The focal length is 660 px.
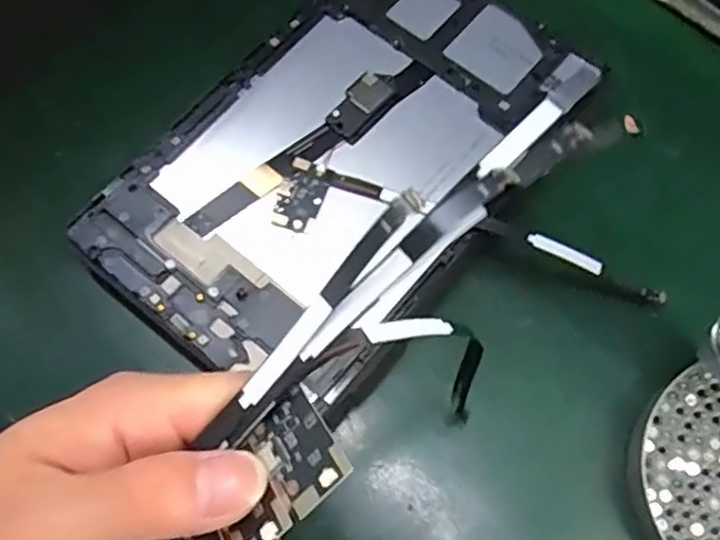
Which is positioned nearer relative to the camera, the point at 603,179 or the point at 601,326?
the point at 601,326

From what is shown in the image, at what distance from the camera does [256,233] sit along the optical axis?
307 millimetres

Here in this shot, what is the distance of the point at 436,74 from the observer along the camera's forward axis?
34.3 centimetres

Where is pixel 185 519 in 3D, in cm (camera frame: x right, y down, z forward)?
(-4.5, 6.4, 16.3)

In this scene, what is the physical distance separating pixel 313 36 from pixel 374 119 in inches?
2.25

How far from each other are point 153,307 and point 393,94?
0.16m

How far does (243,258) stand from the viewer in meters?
0.30

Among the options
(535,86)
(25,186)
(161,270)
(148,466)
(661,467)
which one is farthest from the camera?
(25,186)

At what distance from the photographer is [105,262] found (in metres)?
0.30

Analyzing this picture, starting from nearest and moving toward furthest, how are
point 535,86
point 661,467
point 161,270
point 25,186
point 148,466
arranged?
point 148,466 → point 661,467 → point 161,270 → point 535,86 → point 25,186

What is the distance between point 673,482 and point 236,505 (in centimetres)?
20.1

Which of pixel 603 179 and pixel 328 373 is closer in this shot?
pixel 328 373

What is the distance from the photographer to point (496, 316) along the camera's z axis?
1.030 feet

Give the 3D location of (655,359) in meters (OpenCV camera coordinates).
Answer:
(0.140, 0.043, 0.307)

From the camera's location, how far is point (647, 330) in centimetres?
31.2

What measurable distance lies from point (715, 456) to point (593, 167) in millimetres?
158

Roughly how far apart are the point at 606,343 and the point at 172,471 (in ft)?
0.73

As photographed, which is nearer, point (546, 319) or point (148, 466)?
point (148, 466)

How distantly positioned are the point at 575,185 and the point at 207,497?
0.857ft

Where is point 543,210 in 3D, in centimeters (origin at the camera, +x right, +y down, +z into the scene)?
(9.4, -3.0, 34.0)

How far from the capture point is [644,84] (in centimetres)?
36.6

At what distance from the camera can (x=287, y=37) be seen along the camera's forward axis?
0.35 metres

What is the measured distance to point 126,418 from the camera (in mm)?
181
